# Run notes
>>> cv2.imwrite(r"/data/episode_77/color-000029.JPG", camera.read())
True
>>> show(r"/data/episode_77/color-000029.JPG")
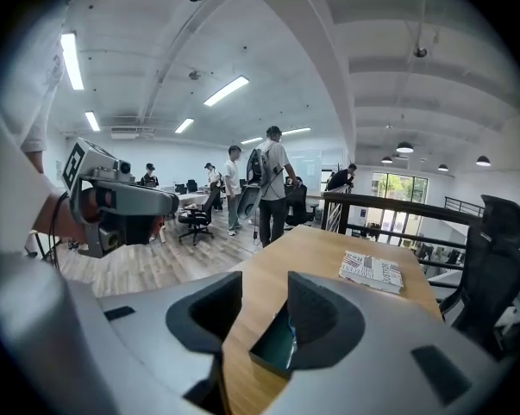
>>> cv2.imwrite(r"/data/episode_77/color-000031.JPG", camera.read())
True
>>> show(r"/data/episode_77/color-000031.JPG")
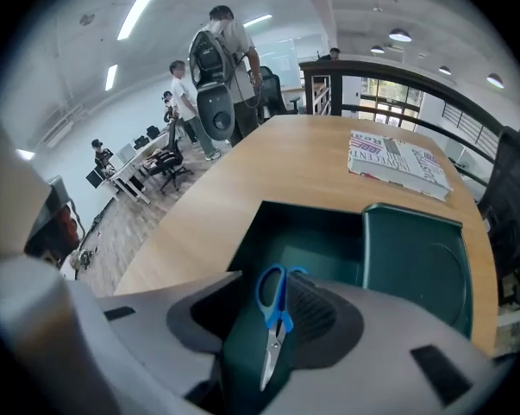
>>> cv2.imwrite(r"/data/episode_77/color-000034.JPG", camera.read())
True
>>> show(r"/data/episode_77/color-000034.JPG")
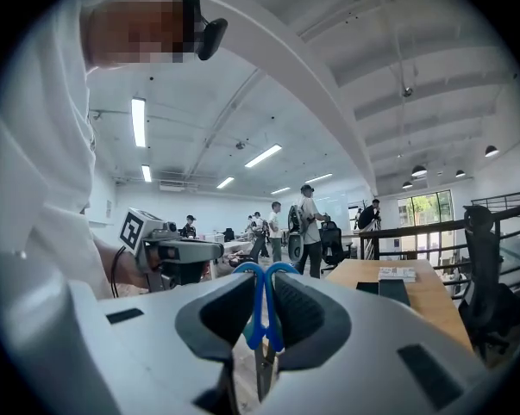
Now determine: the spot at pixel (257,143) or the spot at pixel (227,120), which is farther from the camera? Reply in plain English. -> From the camera's viewpoint, the farther of the spot at pixel (257,143) and the spot at pixel (227,120) is the spot at pixel (257,143).
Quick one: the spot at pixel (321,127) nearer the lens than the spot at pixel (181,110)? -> no
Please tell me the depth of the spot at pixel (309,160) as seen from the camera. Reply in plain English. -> From where the picture was taken, the spot at pixel (309,160) is about 4.98 m away.
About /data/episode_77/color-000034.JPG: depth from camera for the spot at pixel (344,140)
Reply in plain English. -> The distance from the camera to the spot at pixel (344,140) comes out to 1.39 m.
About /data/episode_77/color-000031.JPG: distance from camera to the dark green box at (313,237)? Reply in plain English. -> The estimated depth of the dark green box at (313,237) from the camera is 0.17 m.
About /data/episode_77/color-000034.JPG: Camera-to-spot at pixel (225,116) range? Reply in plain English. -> Relative to the camera, the spot at pixel (225,116) sits at a depth of 2.34 m.
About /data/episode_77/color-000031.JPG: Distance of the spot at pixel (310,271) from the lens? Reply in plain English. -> The distance from the camera to the spot at pixel (310,271) comes out to 0.15 m.
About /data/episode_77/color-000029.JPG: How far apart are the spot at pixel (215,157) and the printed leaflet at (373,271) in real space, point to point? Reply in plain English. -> The spot at pixel (215,157) and the printed leaflet at (373,271) are 6.42 m apart.
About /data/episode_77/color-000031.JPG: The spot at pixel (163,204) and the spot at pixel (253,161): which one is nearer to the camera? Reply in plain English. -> Of the spot at pixel (163,204) and the spot at pixel (253,161), nearest the camera position is the spot at pixel (253,161).
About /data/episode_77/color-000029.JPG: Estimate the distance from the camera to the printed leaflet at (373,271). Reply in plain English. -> The camera is separated from the printed leaflet at (373,271) by 0.37 m.
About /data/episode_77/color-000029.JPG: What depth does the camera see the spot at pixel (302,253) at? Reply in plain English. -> The distance between the lens and the spot at pixel (302,253) is 0.60 m.
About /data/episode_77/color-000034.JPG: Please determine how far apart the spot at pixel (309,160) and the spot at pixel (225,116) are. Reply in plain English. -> As the crow flies, the spot at pixel (309,160) to the spot at pixel (225,116) is 3.81 m.
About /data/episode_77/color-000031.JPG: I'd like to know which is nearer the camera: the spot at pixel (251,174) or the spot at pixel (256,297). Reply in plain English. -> Of the spot at pixel (251,174) and the spot at pixel (256,297), the lower depth value goes to the spot at pixel (256,297).
